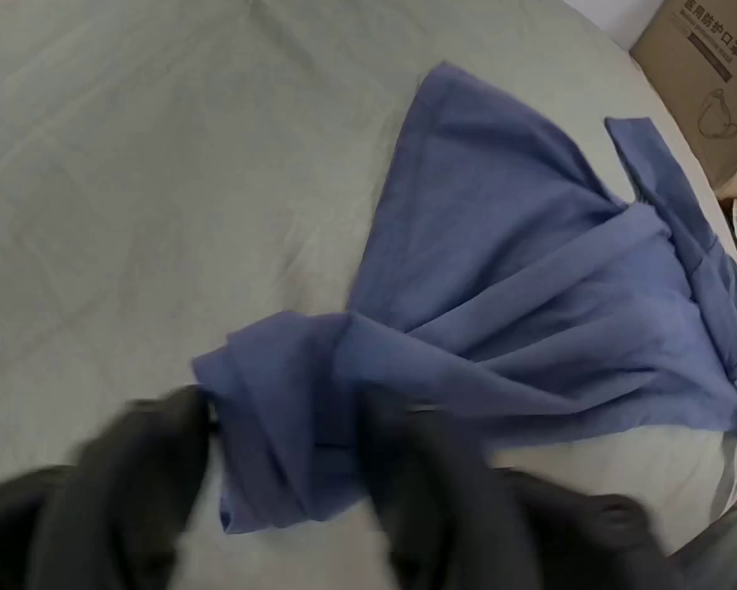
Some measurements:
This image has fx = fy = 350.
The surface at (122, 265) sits 0.124 m from the camera.
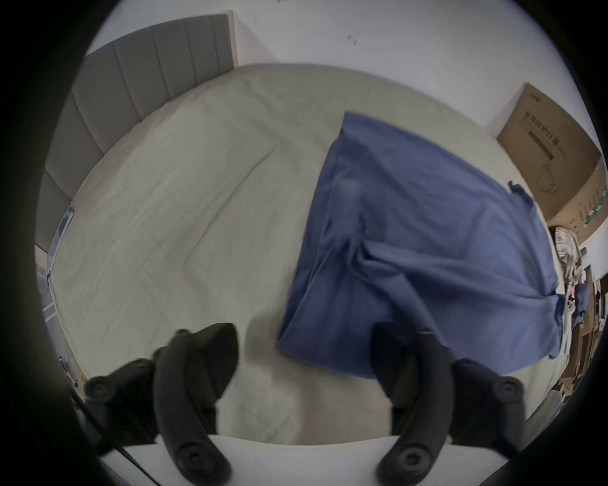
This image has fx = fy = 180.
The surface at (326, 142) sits 0.213 m from the camera.
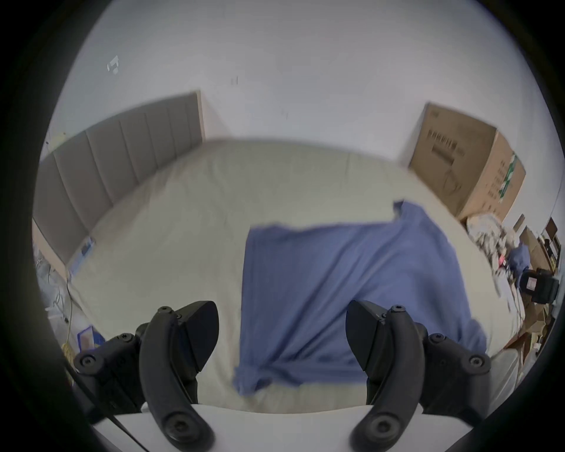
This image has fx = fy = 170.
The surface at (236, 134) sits 1.018 m from the camera.
